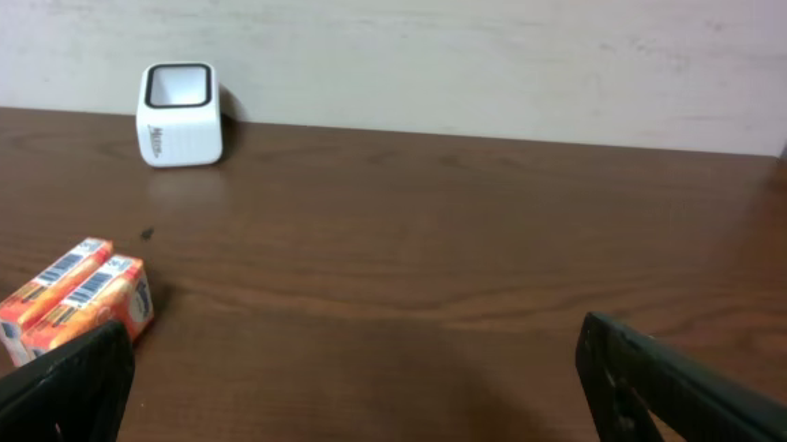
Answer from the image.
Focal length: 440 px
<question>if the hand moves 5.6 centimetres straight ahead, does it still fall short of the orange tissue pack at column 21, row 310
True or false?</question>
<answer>true</answer>
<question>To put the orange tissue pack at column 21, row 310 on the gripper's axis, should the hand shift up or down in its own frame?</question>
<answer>down</answer>
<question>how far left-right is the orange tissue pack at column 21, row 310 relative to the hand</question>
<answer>183 millimetres left</answer>
